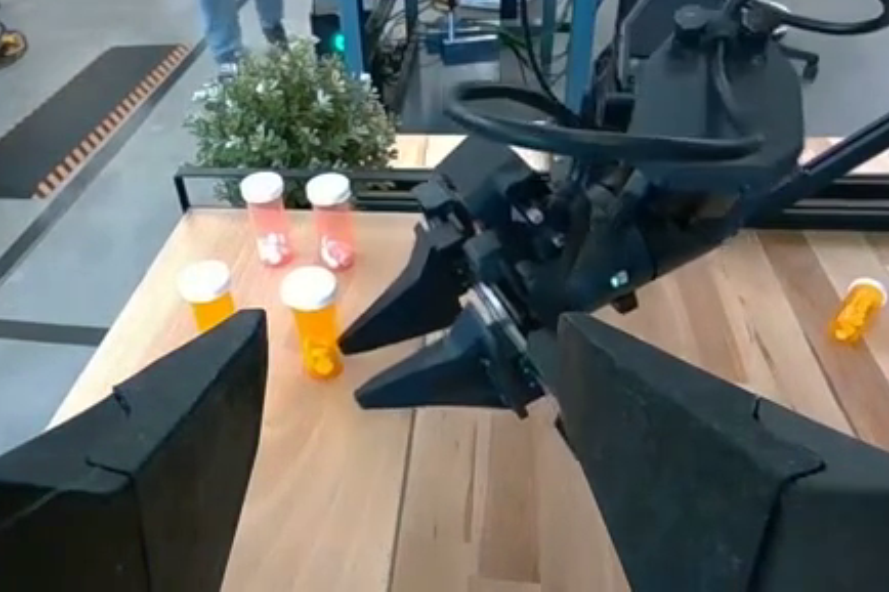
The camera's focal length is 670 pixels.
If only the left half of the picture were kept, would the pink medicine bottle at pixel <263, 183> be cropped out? No.
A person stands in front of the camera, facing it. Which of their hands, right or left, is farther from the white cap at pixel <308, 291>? Left.
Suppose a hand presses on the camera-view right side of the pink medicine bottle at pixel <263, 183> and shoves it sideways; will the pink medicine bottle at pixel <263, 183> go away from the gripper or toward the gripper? Away from the gripper.
